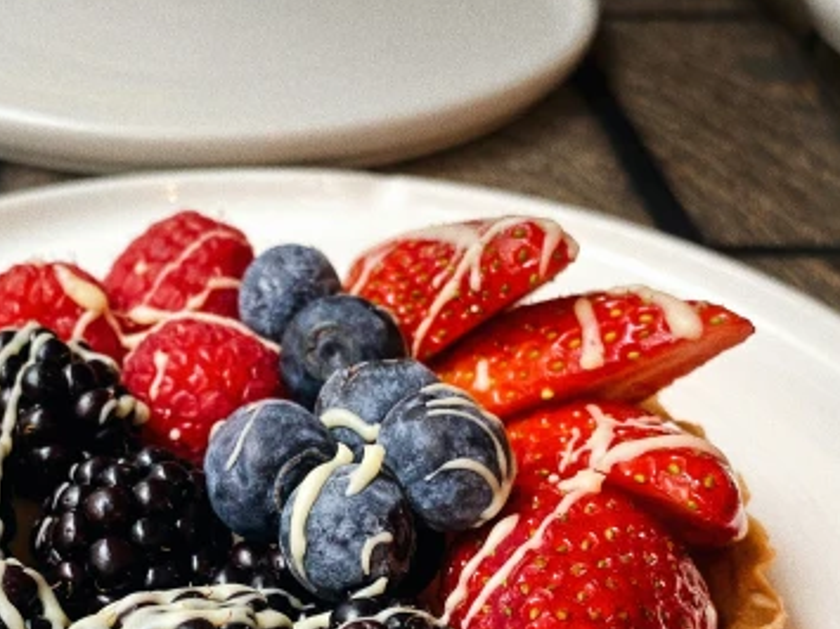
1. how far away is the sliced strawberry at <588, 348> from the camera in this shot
about 0.238 m
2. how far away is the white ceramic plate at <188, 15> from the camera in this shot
about 0.403 m
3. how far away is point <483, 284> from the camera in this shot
about 0.245 m
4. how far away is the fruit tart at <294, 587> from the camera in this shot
about 0.225 m
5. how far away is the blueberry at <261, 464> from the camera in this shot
about 0.225 m
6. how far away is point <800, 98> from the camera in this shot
about 0.394 m
